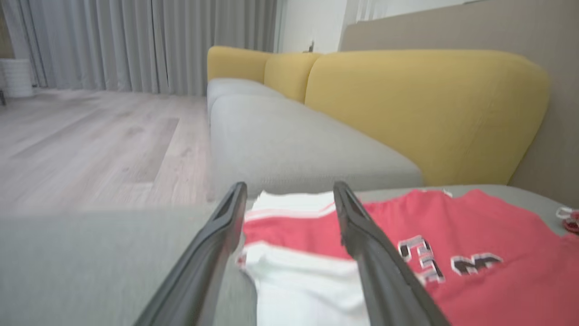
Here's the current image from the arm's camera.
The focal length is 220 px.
Of the pale wooden floor at (90, 144) and the spot at pixel (498, 276), which lies nearer to the camera?
The spot at pixel (498, 276).
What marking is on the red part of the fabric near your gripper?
Black letters with white outlines
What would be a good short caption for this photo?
Gripper over a red and white garment on a sofa
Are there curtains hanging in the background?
Yes, grey curtains hang at the back of the room.
